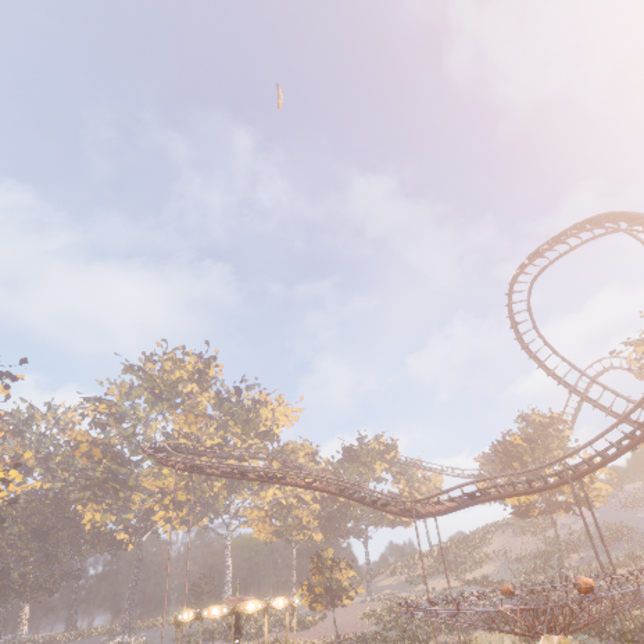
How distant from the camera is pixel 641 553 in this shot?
41.6 m

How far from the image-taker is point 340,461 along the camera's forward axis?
202ft

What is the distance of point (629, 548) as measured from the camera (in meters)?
43.8

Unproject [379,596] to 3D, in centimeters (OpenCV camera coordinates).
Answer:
(754, 3505, 5560)

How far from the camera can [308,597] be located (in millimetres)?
40919

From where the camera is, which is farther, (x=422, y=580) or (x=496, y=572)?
(x=422, y=580)

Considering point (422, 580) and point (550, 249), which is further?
point (422, 580)

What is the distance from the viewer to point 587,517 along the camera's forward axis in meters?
61.9

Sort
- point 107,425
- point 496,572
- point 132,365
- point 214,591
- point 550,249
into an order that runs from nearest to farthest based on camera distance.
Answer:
point 550,249, point 496,572, point 214,591, point 132,365, point 107,425

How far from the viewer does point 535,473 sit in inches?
1824

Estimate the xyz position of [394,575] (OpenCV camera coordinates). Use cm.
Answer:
(1102, 3767, 6454)

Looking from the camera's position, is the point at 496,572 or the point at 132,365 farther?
the point at 132,365

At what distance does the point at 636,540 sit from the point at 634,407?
3334 cm

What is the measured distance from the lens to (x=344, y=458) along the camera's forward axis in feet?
199

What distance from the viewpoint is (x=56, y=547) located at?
63.2 metres

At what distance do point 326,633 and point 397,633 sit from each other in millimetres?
10611

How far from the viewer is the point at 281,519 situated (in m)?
69.4

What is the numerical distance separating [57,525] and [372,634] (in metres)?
48.1

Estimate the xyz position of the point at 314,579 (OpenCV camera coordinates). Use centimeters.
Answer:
(-53, 2403, 4100)

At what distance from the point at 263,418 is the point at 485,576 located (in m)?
38.6

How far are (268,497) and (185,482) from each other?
11.9 metres

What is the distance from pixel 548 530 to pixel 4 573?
68323 millimetres

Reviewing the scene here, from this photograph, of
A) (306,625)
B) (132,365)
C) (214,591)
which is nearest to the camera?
(306,625)
